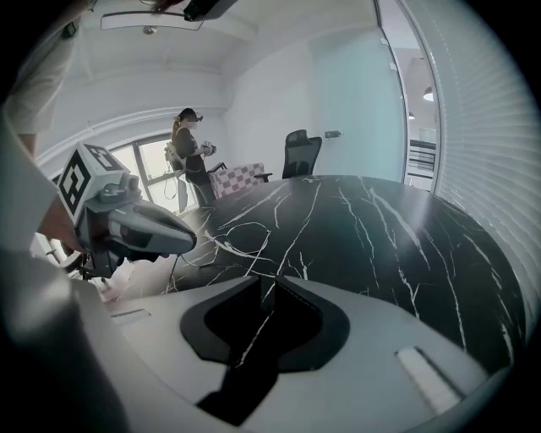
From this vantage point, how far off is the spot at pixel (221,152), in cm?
Looks like 272.6 centimeters.
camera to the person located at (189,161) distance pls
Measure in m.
Somewhere near 1.274 meters.
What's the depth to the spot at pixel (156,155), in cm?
Roughly 203.6 centimeters.
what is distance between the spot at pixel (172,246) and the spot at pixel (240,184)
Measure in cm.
Best guess: 139.7 centimeters.
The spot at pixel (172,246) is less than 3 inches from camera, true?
no
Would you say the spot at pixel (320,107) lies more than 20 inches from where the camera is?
yes
